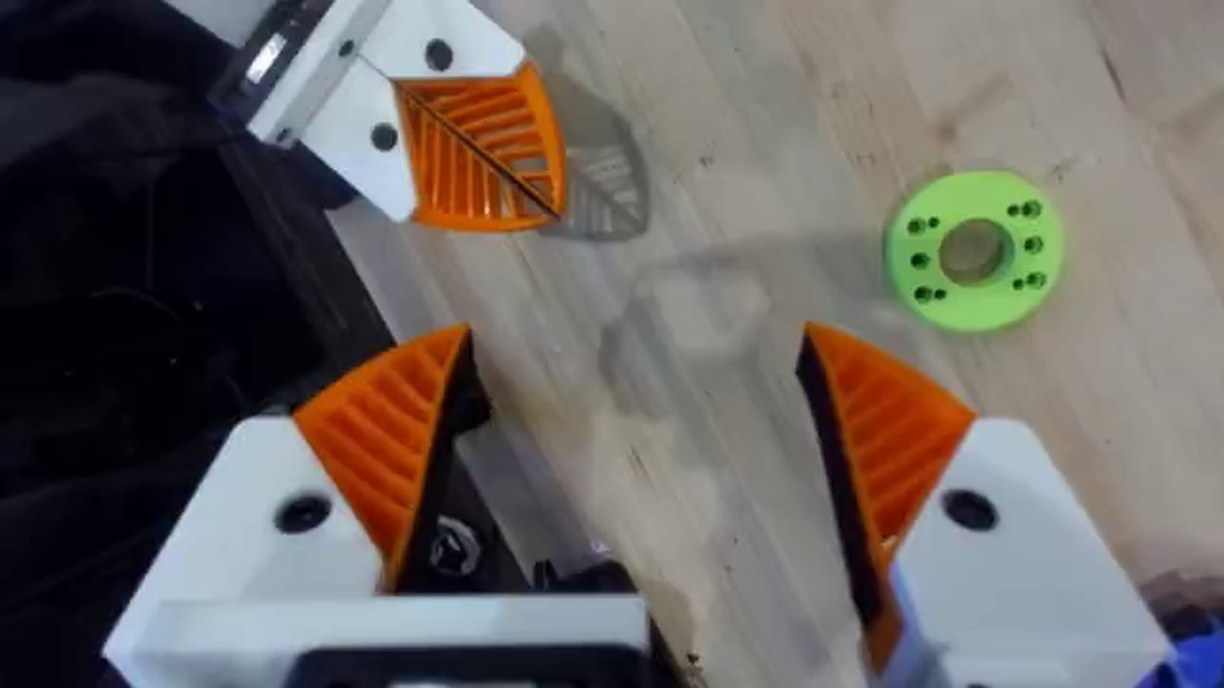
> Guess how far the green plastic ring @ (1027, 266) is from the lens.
14.8 inches.
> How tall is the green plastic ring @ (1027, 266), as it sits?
0.8 inches.
